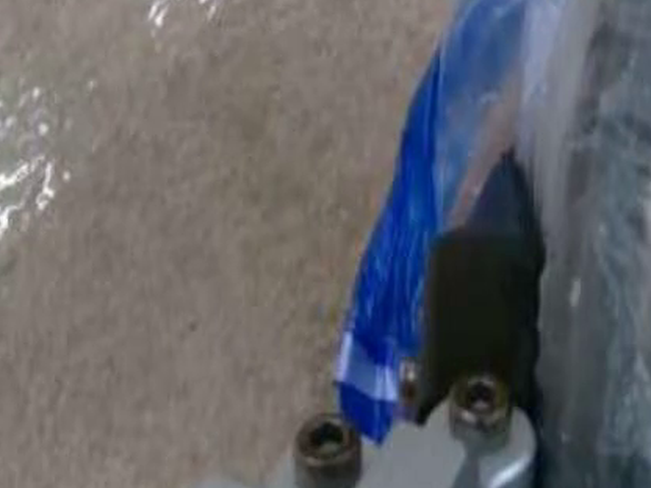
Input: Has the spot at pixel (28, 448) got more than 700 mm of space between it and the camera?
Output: no
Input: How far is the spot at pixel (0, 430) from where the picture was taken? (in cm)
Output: approximately 31.8 cm
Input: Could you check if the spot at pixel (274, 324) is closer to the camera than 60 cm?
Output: yes
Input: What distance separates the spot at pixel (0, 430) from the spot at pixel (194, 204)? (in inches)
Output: approximately 3.9 in
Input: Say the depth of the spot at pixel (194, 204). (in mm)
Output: approximately 348 mm
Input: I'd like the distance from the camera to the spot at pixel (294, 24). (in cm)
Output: approximately 37.3 cm
